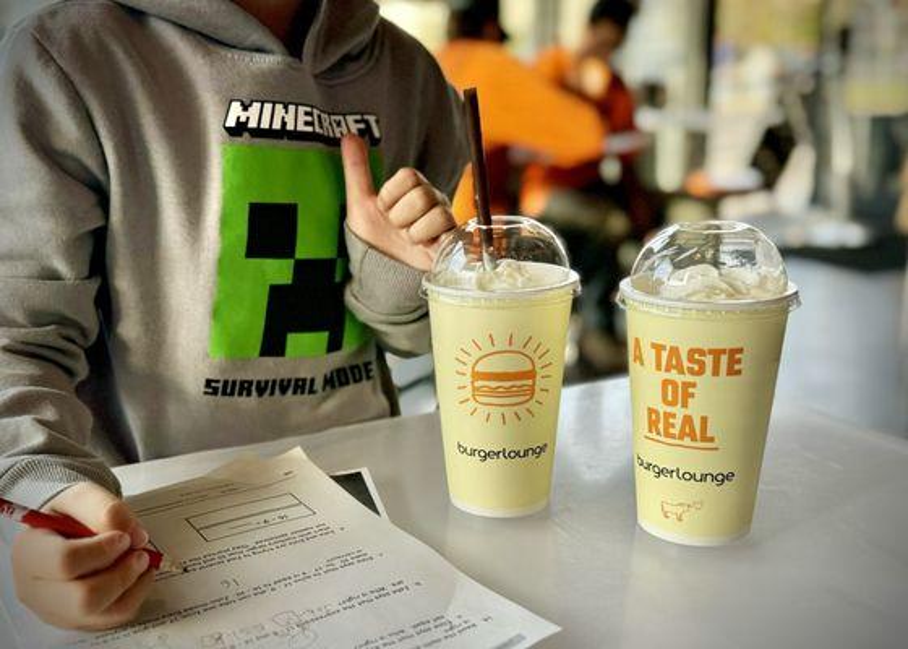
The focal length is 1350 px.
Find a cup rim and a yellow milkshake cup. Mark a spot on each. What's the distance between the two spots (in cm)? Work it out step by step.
Cup rim: at (709, 305), depth ≈ 70.5 cm
Yellow milkshake cup: at (702, 373), depth ≈ 71.7 cm
Offset in the image plane ≈ 3.6 cm
Depth offset = 71.7 − 70.5 = 1.2 cm
Total distance = √(offset in the image plane² + depth offset²) = √(3.6² + 1.2²) = 3.8 cm
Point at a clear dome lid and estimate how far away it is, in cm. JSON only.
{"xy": [712, 266], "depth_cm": 74.3}
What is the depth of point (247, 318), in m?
0.952
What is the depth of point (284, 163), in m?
0.952
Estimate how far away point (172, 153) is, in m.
0.922
